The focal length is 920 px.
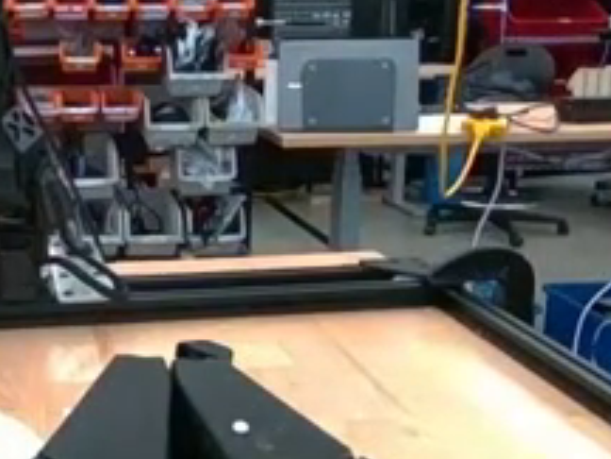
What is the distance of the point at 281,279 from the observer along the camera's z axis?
0.870 m

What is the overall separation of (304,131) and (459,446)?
1.877 meters

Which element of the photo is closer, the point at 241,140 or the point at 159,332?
the point at 159,332

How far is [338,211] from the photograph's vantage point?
2770mm

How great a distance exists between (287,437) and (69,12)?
226.4 cm

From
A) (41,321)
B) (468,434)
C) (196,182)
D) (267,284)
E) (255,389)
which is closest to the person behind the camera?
(255,389)

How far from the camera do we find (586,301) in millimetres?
2820

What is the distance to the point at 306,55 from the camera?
2407 mm

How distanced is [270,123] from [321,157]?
1.061 feet

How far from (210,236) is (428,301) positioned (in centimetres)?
158.4

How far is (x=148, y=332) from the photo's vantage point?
749mm

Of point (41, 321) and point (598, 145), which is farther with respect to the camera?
point (598, 145)

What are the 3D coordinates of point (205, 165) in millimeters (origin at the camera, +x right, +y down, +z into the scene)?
(-260, -162, 2343)

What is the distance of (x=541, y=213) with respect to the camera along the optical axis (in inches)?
154.16

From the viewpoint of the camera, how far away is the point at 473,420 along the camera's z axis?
0.633 meters

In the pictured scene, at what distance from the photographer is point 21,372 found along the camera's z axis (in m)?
0.645

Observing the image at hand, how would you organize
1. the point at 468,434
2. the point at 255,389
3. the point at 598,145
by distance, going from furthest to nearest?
the point at 598,145 → the point at 468,434 → the point at 255,389

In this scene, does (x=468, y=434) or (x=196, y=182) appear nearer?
(x=468, y=434)

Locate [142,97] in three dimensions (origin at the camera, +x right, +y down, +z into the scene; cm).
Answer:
(-40.7, -33.0, 226.8)

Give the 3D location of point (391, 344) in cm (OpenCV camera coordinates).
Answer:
(6.3, 9.0, 76.1)

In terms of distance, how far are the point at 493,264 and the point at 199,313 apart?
267 mm

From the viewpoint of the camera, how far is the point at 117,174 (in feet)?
7.581

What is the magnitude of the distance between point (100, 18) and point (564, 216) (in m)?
2.379
